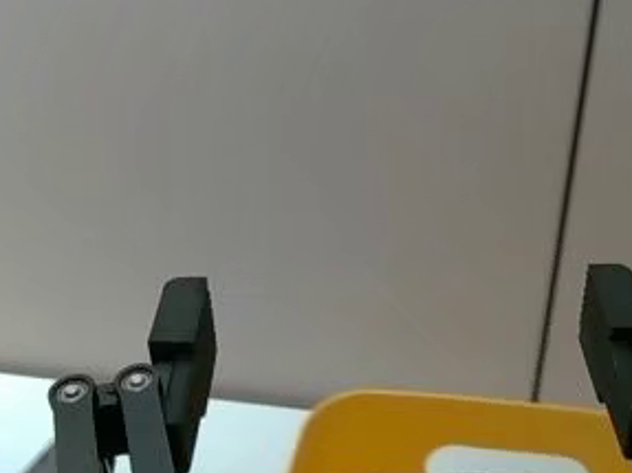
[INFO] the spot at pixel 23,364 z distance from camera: 61 cm
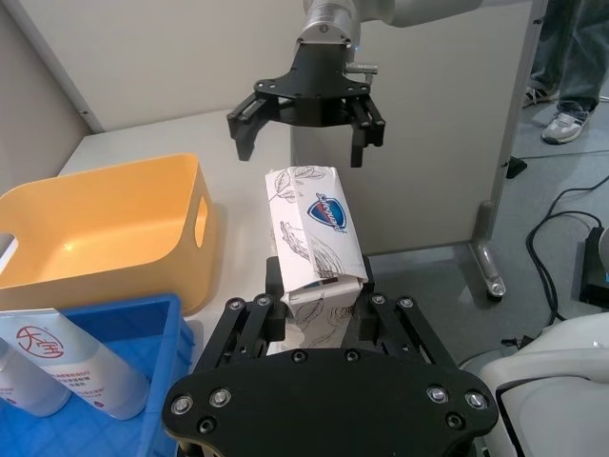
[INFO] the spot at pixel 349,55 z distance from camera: 33 cm
